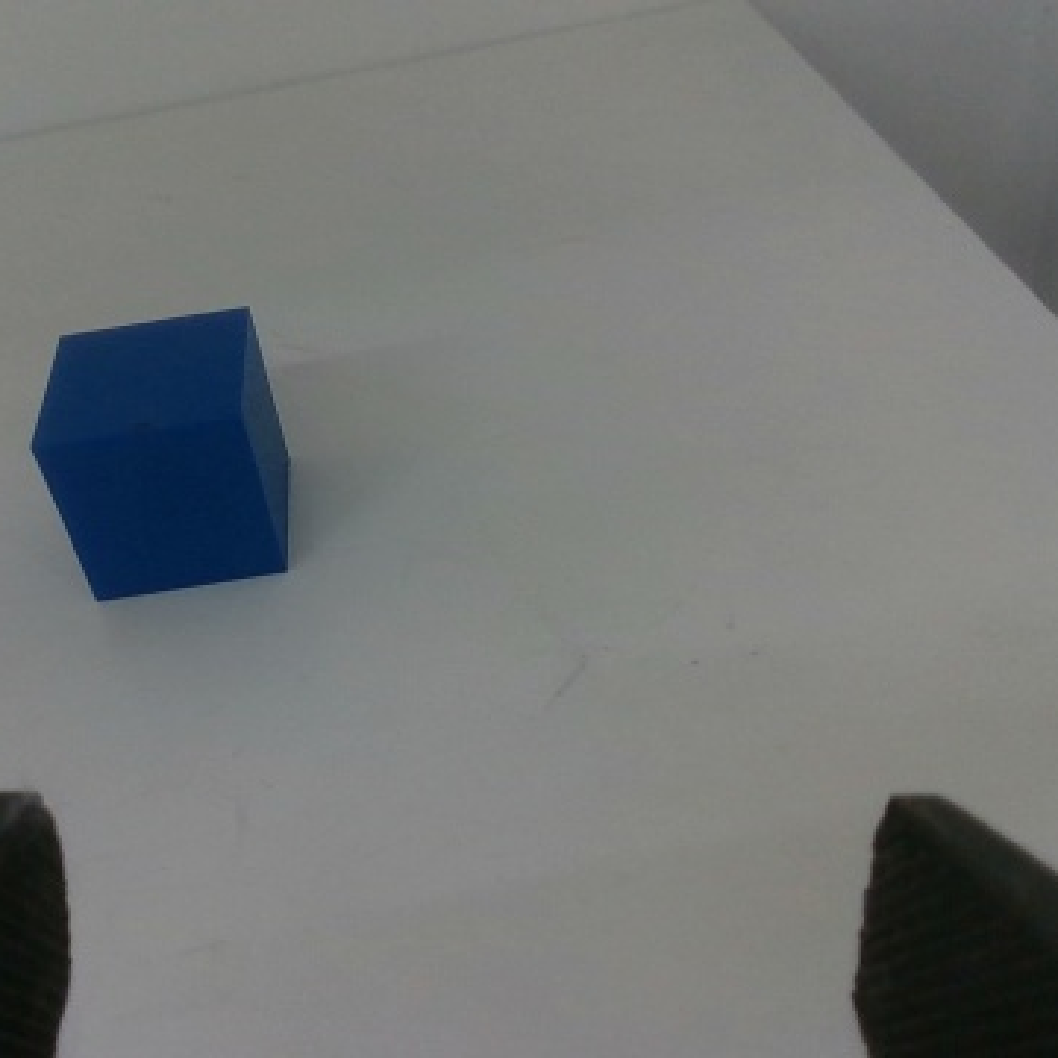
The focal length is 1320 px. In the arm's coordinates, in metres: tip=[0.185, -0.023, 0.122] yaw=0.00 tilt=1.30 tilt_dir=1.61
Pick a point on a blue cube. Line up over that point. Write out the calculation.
Blue cube: at (163, 456)
Spot straight below the gripper: below the picture
Error right in the picture: about -0.072 m
Error up in the picture: about 0.188 m
Picture right, in the arm's axes = (cos(yaw), sin(yaw)) = (cos(0.00), sin(0.00)) = (1.000, 0.000)
Picture up, in the arm's axes = (-sin(yaw), cos(yaw)) = (0.000, 1.000)
Move = error right * picture right + error up * picture up = -0.072 * (1.000, 0.000) + 0.188 * (0.000, 1.000) = (-0.072, 0.188) m
New position = tip + move = (0.185, -0.023) + (-0.072, 0.188) = (0.113, 0.165) m
Length of the move = sqrt((-0.072)^2 + 0.188^2) = 0.201 m
Lined up already (within 0.02 m)? 0.201 >= 0.02, so no
